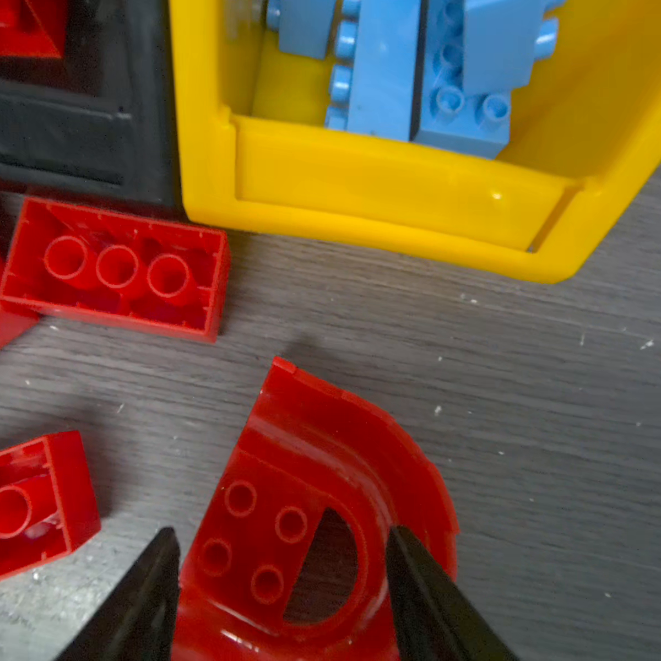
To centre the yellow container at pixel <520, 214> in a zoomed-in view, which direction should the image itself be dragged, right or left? left
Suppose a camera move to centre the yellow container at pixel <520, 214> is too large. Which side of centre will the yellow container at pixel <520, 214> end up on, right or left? left
